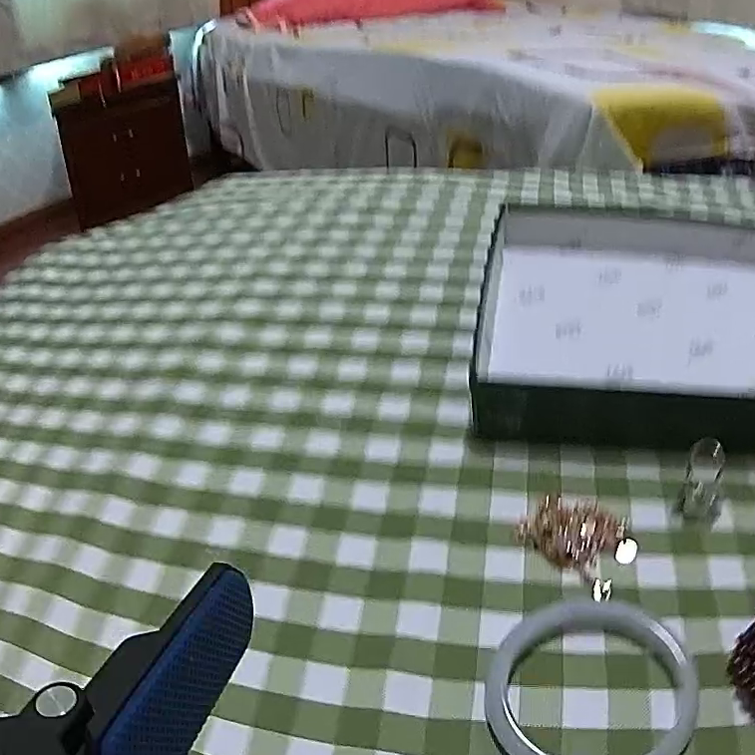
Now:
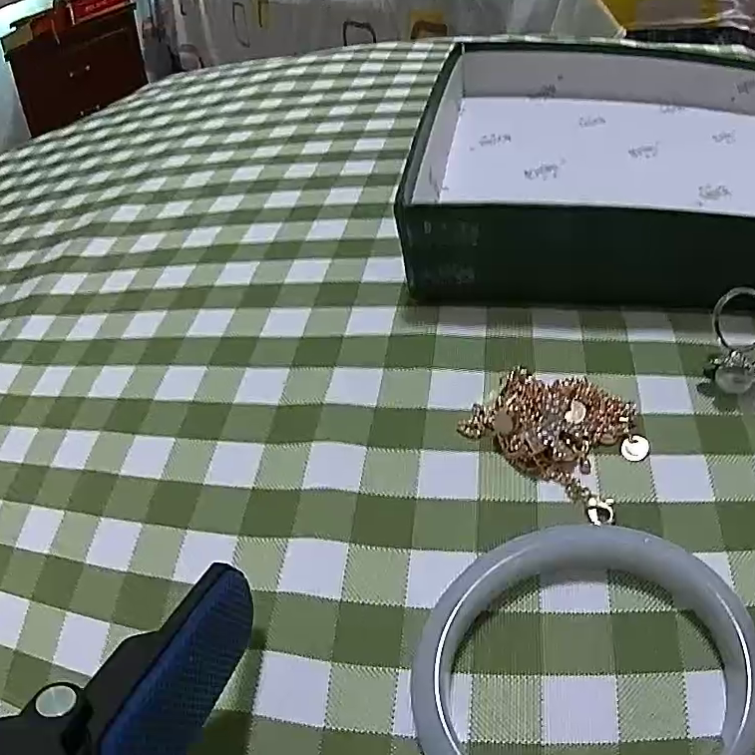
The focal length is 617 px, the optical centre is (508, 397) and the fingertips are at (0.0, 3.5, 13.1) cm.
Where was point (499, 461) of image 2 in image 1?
[537, 556]
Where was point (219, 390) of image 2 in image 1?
[338, 497]
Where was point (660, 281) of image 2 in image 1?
[652, 430]
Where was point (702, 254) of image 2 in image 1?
[682, 416]
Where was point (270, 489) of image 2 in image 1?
[384, 569]
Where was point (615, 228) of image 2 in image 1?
[621, 402]
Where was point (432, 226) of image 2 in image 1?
[494, 393]
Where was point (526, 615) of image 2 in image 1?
[553, 652]
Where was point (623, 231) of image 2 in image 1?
[627, 401]
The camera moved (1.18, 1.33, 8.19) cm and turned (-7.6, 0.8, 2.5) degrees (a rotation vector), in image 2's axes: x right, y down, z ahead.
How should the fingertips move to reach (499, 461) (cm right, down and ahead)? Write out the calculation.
Match in image 1: (537, 556)
Lens distortion: small
Without the rotation = (537, 556) rotated by (7.6, -0.8, -2.5) degrees = (533, 470)
Shift in x = 533 − 499 = 34 px
Pixels from centre = 533 − 508 = 25 px
Depth = (focal length × move right − pixels from centre × move ahead) ÷ shift = (617 × 1.18 − 25 × 8.19) ÷ 34 = (728.06 − 204.75) ÷ 34 = 523.31 ÷ 34 = 15.4 cm
Right of the camera = (x − centre x) × depth ÷ focal length = (499 − 508) × 15.4 ÷ 617 = -0.2 cm
Down from the camera = (y − centre y) × depth ÷ focal length = (461 − 397) × 15.4 ÷ 617 = 1.6 cm
Offset = (right, down, depth) − fingertips = (-0.2, 1.6, 15.4) − (0.0, 3.5, 13.1) = (-0.2, -1.9, 2.3) cm
Is that point where the fingertips would close? no
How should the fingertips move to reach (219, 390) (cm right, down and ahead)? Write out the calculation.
Match in image 1: (338, 497)
Lens distortion: too large to triangulate
Depth by eye ≈ 16.7 cm
Right of the camera ≈ -8.5 cm
Down from the camera ≈ -0.2 cm
Offset = (right, down, depth) − fingertips = (-8.5, -0.2, 16.7) − (0.0, 3.5, 13.1) = (-8.5, -3.7, 3.6) cm
Is that point where the fingertips would close? no
